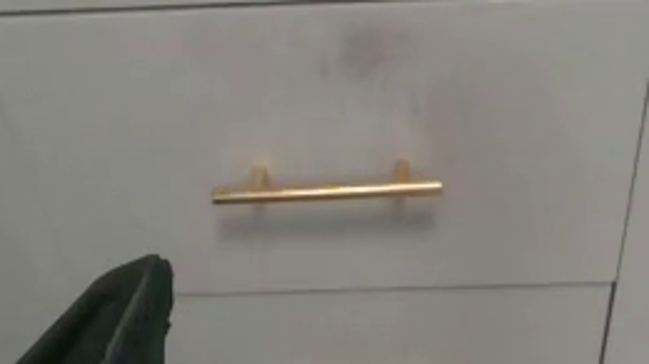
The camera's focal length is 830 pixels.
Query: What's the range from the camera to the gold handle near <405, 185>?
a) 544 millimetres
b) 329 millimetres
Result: a
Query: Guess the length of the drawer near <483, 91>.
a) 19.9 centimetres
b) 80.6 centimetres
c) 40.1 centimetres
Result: c
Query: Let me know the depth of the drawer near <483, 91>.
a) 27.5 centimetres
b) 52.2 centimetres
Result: b
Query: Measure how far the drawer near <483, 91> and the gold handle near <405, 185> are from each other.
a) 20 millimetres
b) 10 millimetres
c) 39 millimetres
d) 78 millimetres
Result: d
